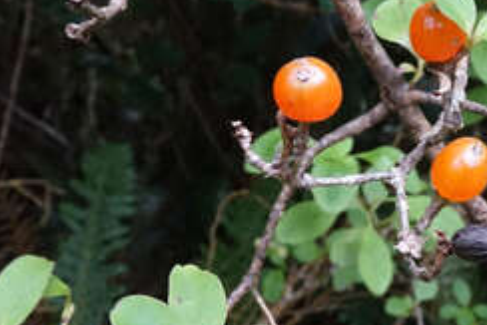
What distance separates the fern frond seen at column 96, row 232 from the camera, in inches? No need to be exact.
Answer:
Looks like 20 in.
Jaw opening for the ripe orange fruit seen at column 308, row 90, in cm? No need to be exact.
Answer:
Maybe 1 cm.
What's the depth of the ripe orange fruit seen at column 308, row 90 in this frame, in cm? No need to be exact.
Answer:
Approximately 17 cm.
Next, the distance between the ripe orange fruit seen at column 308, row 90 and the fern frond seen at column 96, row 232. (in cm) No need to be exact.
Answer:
Roughly 36 cm in a straight line.
